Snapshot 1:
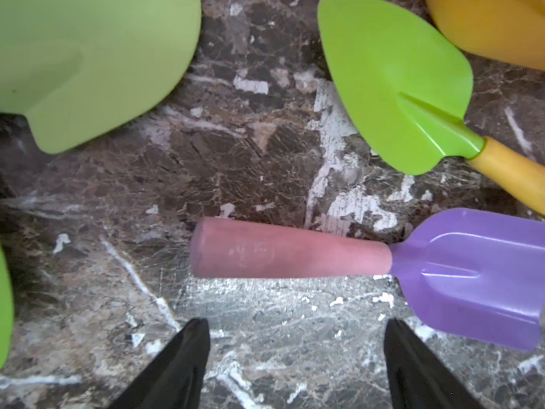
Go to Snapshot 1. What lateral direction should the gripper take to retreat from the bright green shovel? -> Left
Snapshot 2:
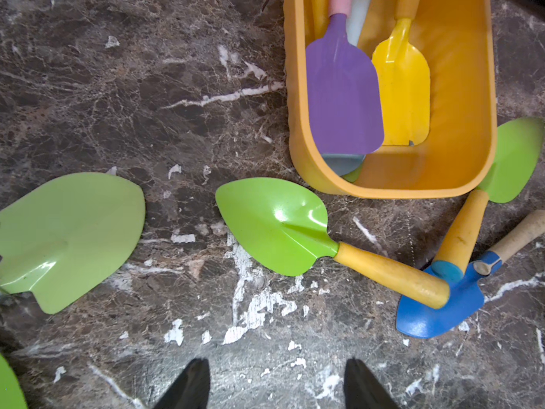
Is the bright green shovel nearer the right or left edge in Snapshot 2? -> Left
